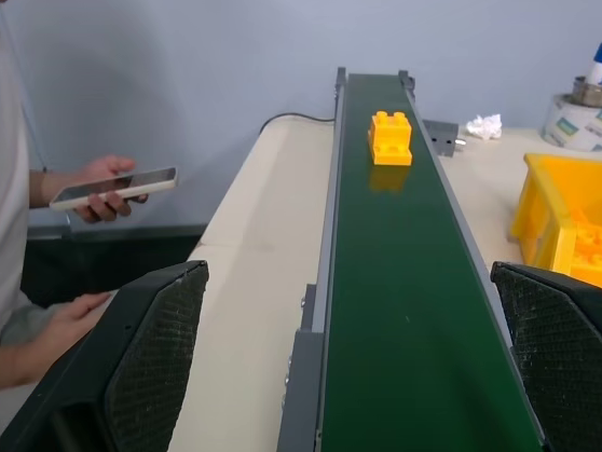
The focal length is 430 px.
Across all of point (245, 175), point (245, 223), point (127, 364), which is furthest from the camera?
point (245, 175)

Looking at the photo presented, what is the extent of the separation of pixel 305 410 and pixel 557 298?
0.298ft

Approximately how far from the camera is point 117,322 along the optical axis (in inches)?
2.71

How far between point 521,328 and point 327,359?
0.273 feet

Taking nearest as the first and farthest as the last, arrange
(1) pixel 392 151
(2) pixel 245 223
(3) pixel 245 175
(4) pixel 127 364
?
1. (4) pixel 127 364
2. (1) pixel 392 151
3. (2) pixel 245 223
4. (3) pixel 245 175

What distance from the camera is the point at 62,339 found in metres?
0.552

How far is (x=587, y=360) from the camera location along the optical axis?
0.067 m

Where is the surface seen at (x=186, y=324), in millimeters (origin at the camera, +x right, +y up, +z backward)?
(-24, -20, -88)

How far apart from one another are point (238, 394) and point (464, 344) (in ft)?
0.450

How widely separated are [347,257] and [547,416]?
0.161 metres

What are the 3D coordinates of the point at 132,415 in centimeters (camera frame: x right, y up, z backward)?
(-2.5, -2.8, -6.3)

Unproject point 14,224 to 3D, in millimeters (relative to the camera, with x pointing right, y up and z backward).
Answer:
(-401, 1, -604)

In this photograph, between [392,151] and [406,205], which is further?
[392,151]

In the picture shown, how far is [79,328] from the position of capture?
0.558 meters

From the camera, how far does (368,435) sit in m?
0.130

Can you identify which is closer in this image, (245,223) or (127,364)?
(127,364)

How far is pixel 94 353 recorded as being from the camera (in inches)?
2.47

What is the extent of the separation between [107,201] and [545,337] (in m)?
0.634

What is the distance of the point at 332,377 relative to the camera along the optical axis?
0.493 feet

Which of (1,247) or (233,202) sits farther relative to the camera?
(1,247)

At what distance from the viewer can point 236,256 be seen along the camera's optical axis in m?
0.379

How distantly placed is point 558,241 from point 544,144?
1.404ft

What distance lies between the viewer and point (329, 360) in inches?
6.20
